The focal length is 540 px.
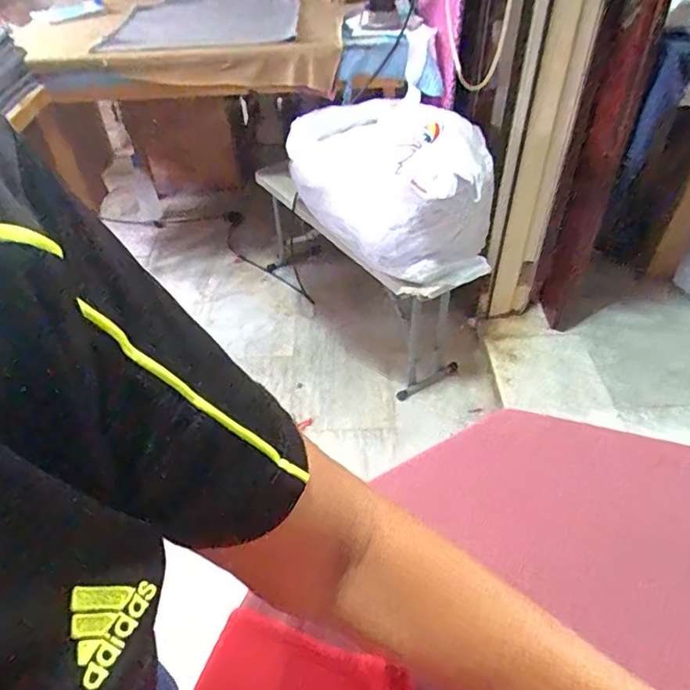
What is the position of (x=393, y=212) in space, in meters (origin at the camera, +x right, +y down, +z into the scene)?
(0.108, -0.292, 1.197)

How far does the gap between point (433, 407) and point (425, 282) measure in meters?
0.413

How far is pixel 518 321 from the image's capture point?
1.682 meters

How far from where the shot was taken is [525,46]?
1.032 m

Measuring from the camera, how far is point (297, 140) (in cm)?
138.9

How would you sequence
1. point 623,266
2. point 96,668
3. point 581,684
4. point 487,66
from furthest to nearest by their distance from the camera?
1. point 623,266
2. point 487,66
3. point 581,684
4. point 96,668

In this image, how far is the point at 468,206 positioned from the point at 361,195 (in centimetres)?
24.8

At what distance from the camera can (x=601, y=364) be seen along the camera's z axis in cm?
162.1

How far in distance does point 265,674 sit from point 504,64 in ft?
3.882

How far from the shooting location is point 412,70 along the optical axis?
4.477 ft

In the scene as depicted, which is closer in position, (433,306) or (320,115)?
(320,115)

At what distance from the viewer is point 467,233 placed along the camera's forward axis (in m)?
1.248

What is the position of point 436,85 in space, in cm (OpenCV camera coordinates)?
(23.2, -66.1, 138.6)

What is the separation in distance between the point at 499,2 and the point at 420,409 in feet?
3.251

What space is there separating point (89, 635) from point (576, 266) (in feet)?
5.202

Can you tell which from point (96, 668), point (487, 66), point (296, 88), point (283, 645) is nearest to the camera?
point (96, 668)

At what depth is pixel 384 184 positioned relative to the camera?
1225 mm

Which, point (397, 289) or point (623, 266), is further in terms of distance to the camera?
point (623, 266)

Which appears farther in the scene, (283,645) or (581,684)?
(283,645)

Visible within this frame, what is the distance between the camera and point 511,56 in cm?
110.2

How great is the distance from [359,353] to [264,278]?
1.568ft

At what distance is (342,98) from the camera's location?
4.632ft

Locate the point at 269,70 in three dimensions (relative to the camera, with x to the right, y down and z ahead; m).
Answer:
(-0.192, -0.697, 1.381)
